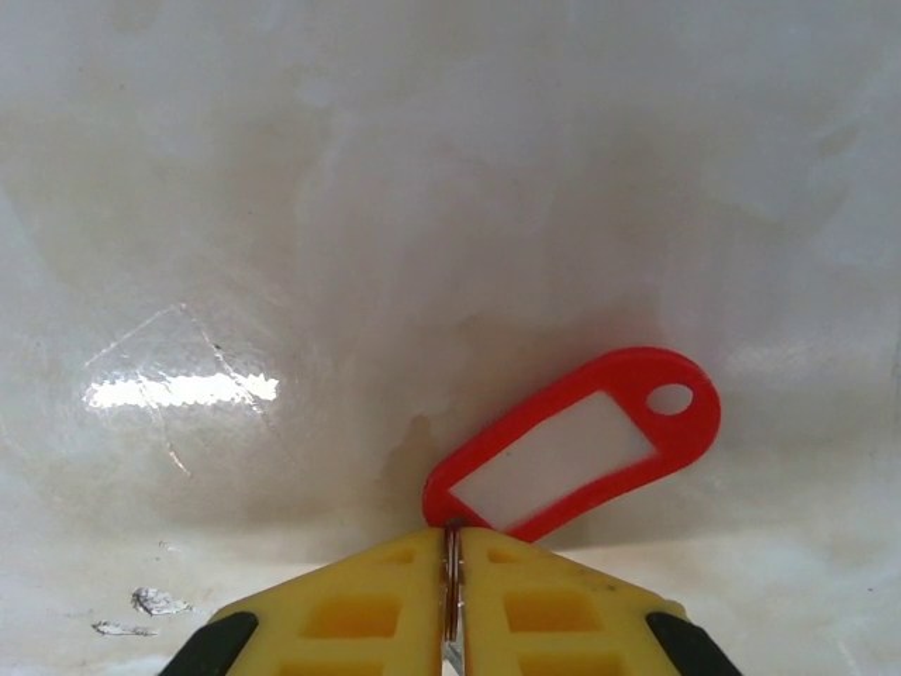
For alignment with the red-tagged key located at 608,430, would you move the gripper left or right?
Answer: It's right for the red-tagged key located at 608,430.
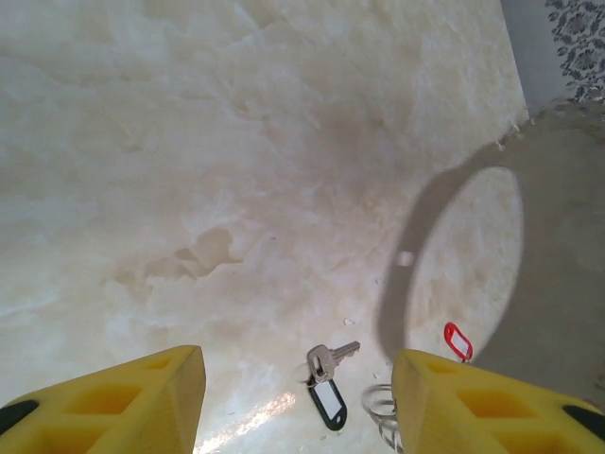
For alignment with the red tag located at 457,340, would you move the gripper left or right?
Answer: It's right for the red tag located at 457,340.
